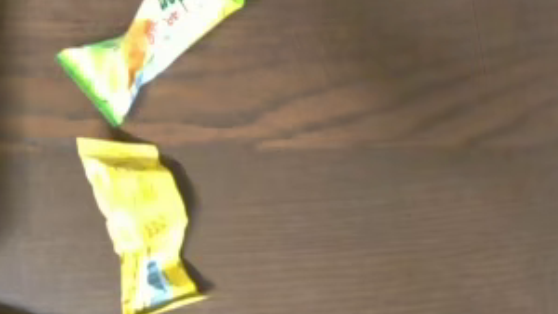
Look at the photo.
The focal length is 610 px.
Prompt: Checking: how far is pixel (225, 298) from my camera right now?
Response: 0.375 m.

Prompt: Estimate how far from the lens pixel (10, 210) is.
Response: 0.365 m.

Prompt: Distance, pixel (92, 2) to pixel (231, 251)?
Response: 0.193 m.

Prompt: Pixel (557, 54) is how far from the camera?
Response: 0.448 m.

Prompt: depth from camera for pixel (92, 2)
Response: 0.403 m.

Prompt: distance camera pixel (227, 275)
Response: 0.378 m.

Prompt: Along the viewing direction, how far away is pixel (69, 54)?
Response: 0.367 m.

